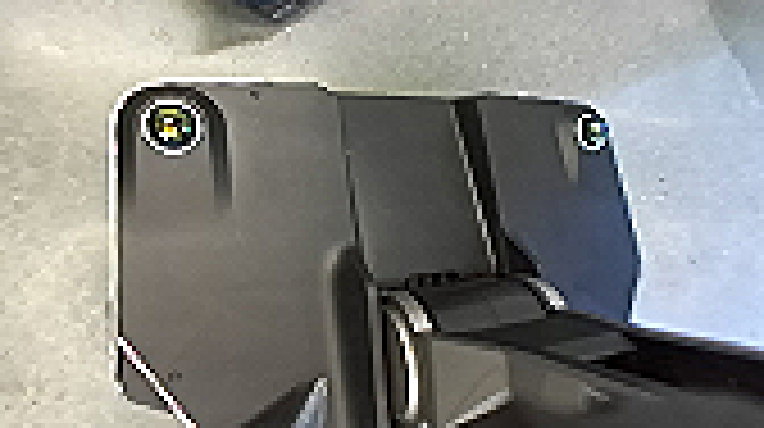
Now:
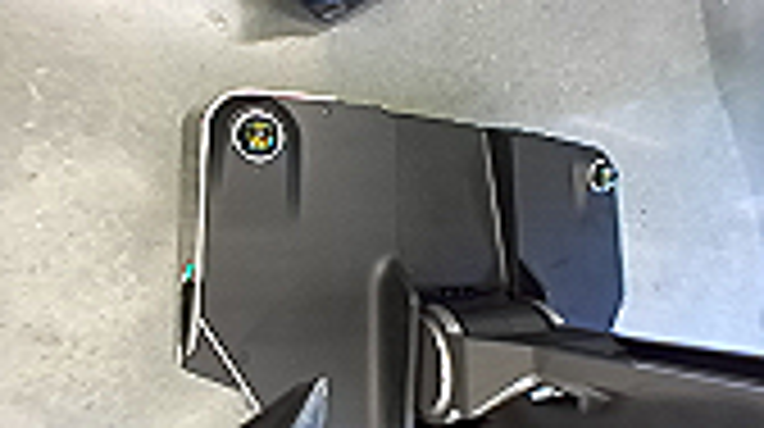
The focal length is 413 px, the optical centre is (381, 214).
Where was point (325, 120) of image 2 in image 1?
[252, 103]
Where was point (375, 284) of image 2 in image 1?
[326, 279]
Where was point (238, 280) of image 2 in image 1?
[163, 288]
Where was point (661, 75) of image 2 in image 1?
[657, 33]
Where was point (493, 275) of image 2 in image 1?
[477, 256]
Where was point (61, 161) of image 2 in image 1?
[9, 198]
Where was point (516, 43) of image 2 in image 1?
[488, 19]
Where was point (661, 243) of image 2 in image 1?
[689, 212]
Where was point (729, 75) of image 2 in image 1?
[735, 23]
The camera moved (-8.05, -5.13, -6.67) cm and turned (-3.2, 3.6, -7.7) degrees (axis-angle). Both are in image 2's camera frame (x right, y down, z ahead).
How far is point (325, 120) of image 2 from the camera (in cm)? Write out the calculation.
Match in image 1: (252, 103)
Lens distortion: small
With the camera's turn undone = (252, 103) rotated by (3.2, -3.6, 7.7) degrees = (239, 56)
Shift in x = 239 - 325 = -86 px
Pixels from centre = 239 - 381 = -142 px
Depth = (focal length · move right - pixels from centre · move ahead) / shift = (413 · (-8.05) - (-142) · (-6.67)) / (-86) = (-3324.65 - 947.14) / (-86) = -4271.79 / (-86) = 49.7 cm
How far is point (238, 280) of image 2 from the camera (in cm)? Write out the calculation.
Match in image 1: (163, 288)
Lens distortion: small
With the camera's turn undone = (163, 288) rotated by (3.2, -3.6, 7.7) degrees = (124, 234)
Shift in x = 124 - 238 = -114 px
Pixels from centre = 124 - 381 = -257 px
Depth = (focal length · move right - pixels from centre · move ahead) / shift = (413 · (-8.05) - (-257) · (-6.67)) / (-114) = (-3324.65 - 1714.19) / (-114) = -5038.84 / (-114) = 44.2 cm
